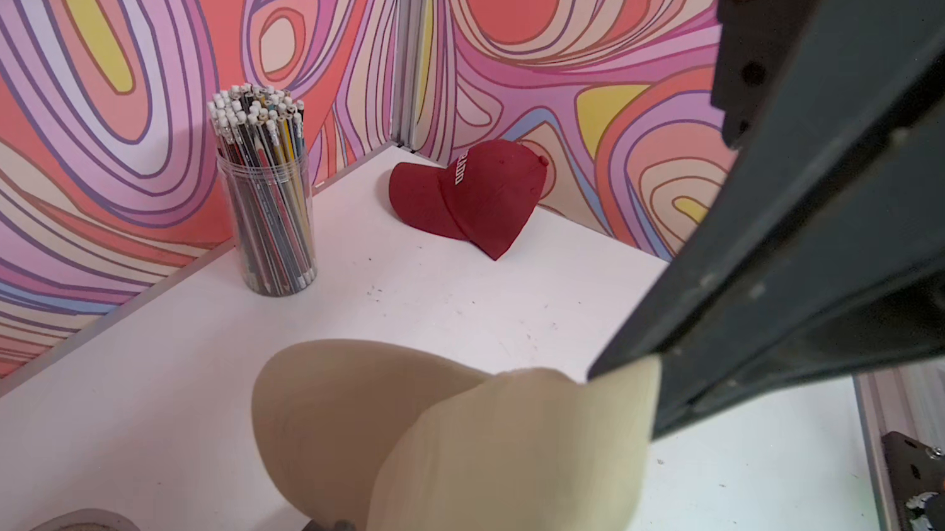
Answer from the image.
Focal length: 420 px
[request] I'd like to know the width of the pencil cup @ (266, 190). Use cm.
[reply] Measured across, the pencil cup @ (266, 190) comes to 7.7 cm.
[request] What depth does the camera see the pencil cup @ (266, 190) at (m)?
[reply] In this image, the depth of the pencil cup @ (266, 190) is roughly 0.397 m.
